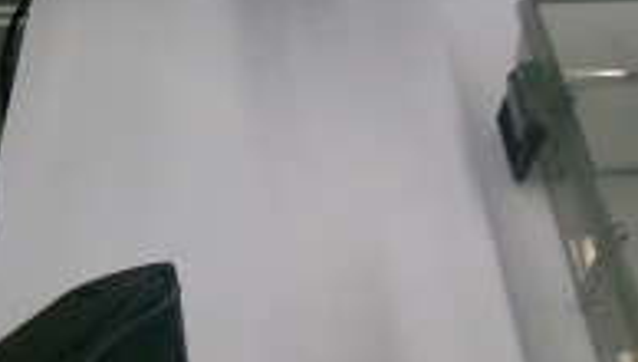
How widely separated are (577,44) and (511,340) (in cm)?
11.1

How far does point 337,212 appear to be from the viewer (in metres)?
0.23

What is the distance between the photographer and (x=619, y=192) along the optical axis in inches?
8.83

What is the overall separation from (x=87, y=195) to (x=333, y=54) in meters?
0.10

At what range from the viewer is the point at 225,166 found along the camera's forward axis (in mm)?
242

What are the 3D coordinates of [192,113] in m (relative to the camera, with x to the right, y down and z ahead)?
(-0.041, -0.022, 0.256)

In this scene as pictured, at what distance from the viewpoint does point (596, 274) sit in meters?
0.18

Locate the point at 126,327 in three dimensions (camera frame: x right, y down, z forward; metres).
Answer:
(-0.019, 0.015, 0.079)

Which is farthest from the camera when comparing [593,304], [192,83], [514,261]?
[192,83]

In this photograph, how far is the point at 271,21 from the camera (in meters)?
0.28

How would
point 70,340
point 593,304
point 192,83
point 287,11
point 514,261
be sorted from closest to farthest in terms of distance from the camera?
point 70,340
point 593,304
point 514,261
point 192,83
point 287,11

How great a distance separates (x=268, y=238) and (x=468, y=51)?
0.11m

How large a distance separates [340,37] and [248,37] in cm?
3.3

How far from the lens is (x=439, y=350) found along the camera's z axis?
19.8 centimetres

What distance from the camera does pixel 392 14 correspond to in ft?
0.92

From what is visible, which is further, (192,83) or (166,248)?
(192,83)

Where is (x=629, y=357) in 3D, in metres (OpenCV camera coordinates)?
(0.075, 0.043, 0.161)

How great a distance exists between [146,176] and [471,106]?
110 mm

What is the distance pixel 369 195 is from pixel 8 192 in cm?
10.9

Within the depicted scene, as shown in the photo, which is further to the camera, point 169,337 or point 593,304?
point 593,304

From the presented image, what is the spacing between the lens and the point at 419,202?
22.9 centimetres

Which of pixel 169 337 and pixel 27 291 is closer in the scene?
pixel 169 337

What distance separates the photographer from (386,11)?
11.16 inches
